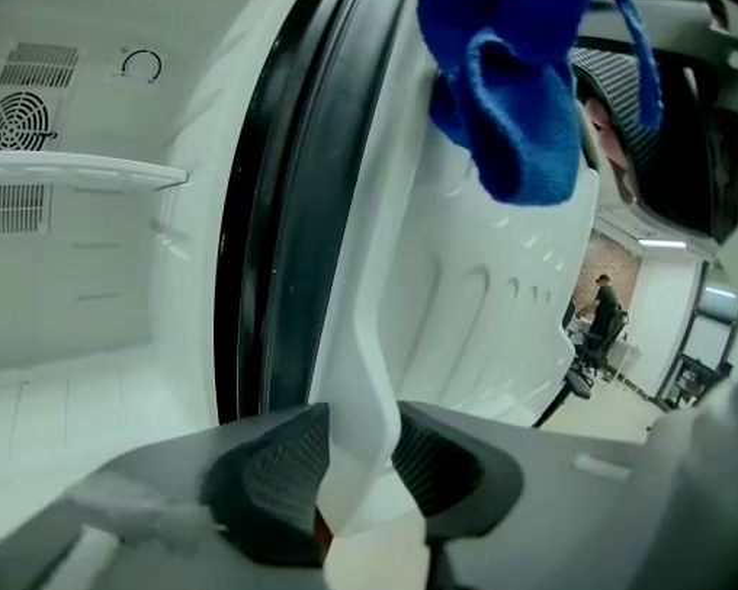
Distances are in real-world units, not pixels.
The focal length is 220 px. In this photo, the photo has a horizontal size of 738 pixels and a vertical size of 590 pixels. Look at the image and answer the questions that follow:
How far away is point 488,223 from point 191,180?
18.9cm

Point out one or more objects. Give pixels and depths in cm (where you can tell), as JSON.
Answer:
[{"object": "cloth", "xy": [515, 73]}, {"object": "door", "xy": [353, 337], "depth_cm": 8.8}]

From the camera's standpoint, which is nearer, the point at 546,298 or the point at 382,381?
the point at 382,381

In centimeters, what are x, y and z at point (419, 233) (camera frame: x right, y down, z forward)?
(2.7, -3.3, 11.5)

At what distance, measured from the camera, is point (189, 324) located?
0.108 m

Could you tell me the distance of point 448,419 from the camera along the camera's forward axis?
82mm

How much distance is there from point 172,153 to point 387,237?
0.182 m

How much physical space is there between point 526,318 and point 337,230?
10.19 inches

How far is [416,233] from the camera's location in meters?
0.114

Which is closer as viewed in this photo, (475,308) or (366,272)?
(366,272)

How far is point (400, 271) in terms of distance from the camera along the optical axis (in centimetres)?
11.8

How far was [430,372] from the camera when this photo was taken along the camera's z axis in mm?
169

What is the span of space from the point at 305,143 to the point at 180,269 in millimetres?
107

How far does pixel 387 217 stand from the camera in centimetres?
8.0

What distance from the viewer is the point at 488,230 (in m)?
0.144

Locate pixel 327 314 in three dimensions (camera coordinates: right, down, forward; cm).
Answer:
(-1.8, 0.9, 9.3)

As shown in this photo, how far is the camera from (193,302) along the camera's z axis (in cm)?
10.0

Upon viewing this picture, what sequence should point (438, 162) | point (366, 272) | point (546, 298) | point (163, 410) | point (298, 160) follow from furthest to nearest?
point (546, 298), point (163, 410), point (438, 162), point (366, 272), point (298, 160)
